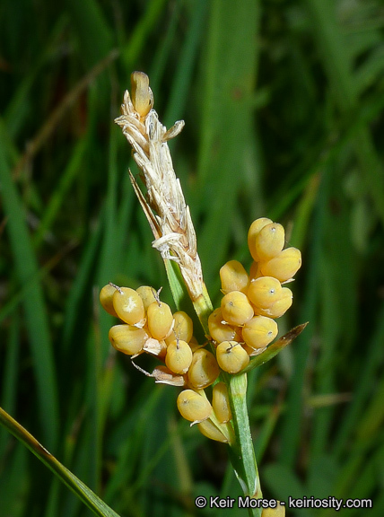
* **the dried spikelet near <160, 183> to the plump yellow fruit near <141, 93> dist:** 6 millimetres.
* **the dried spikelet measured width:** 3 millimetres.
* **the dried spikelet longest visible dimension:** 15 millimetres.
